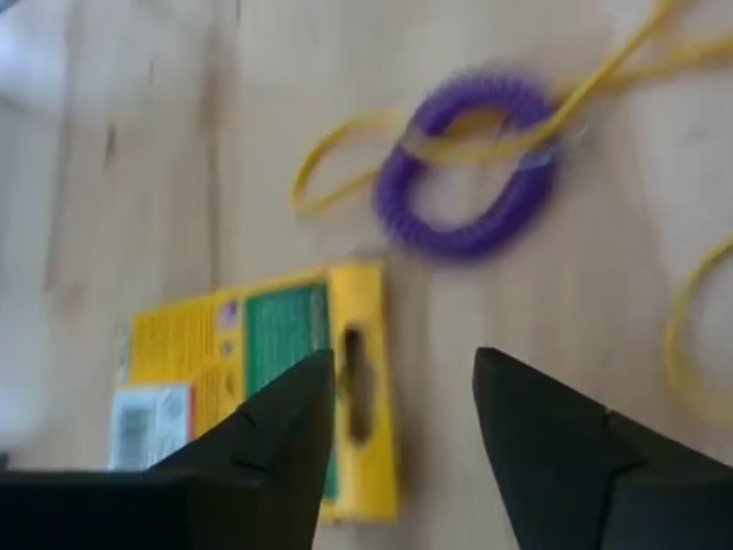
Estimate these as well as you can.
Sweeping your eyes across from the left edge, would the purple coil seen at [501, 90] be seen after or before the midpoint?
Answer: after
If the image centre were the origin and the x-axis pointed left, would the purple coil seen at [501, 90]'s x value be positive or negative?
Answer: negative
